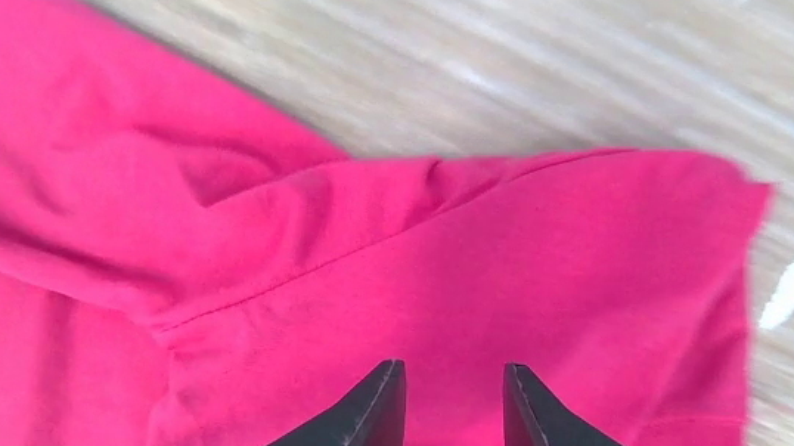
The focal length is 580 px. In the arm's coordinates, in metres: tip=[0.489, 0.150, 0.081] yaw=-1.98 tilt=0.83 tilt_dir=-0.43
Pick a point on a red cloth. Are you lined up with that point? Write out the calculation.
Red cloth: at (201, 270)
Going straight down, the gripper lands at: (450, 354)
Gap right in the image ≈ -0.090 m
Gap up in the image ≈ 0.029 m
Image right, in the arm's axes = (cos(yaw), sin(yaw)) = (cos(-1.98), sin(-1.98)) = (-0.398, -0.917)
Image up, in the arm's axes = (-sin(yaw), cos(yaw)) = (0.917, -0.398)
Move = gap right * image right + gap up * image up = -0.090 * (-0.398, -0.917) + 0.029 * (0.917, -0.398) = (0.062, 0.071) m
Target = tip + move = (0.489, 0.150) + (0.062, 0.071) = (0.551, 0.221) m
Distance to move = sqrt(0.062^2 + 0.071^2) = 0.094 m
Lined up (within 0.02 m)? 0.094 >= 0.02, so no
